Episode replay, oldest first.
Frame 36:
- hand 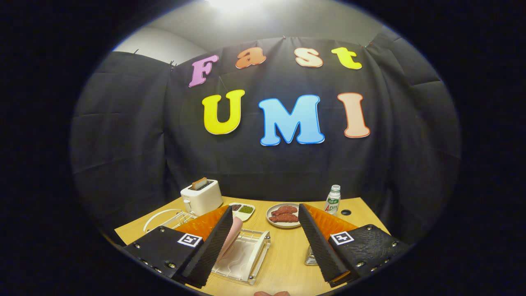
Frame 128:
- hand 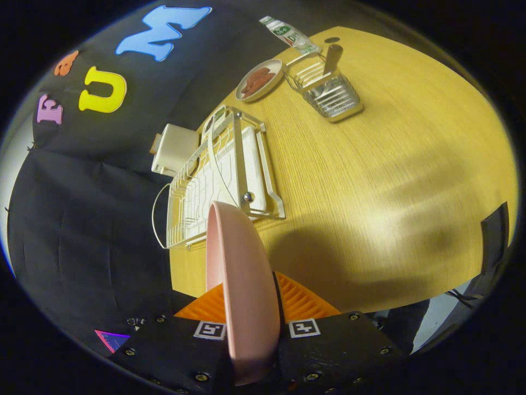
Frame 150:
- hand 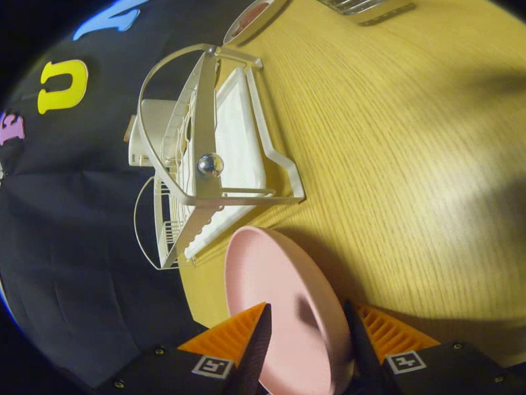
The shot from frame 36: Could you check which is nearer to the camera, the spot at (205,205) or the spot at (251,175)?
spot at (205,205)
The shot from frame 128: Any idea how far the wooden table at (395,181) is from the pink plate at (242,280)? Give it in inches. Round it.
8
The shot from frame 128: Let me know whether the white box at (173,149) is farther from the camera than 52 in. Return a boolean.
False
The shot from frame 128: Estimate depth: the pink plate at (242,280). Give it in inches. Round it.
3
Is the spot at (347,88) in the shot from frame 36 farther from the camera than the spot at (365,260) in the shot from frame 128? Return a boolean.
True
